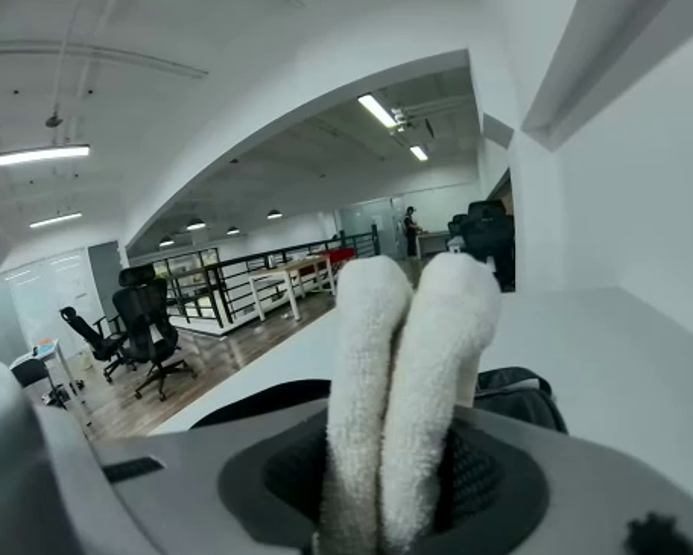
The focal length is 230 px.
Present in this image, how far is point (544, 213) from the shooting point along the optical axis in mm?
938

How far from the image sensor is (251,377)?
48.1 centimetres

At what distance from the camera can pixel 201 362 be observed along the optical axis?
2444 mm

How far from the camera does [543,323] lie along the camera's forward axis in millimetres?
396

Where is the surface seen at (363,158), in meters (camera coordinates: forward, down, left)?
(5.224, -2.865, -0.350)

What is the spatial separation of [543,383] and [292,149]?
5595 mm

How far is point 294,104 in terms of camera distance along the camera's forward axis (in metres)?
1.702

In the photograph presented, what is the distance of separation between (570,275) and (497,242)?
995 mm

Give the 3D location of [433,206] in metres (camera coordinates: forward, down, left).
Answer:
(5.111, -1.749, -2.051)

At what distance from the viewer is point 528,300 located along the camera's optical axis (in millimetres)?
529

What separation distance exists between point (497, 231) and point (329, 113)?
150.08 inches

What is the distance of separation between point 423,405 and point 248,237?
608.1 cm

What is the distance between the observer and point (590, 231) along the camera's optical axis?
1.946ft

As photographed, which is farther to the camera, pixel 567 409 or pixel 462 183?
pixel 462 183

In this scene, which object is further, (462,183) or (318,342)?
(462,183)

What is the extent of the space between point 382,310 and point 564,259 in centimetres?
136.9

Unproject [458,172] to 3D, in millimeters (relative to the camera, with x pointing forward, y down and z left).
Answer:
(4763, -2545, -2561)

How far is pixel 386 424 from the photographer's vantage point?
64 mm

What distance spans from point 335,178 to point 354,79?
403.0 cm

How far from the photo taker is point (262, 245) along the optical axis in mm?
5526

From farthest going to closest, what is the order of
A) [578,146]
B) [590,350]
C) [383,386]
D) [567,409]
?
[578,146] → [590,350] → [567,409] → [383,386]

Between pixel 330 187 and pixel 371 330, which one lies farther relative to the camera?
pixel 330 187

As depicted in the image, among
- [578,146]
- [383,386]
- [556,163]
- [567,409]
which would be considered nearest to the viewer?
[383,386]
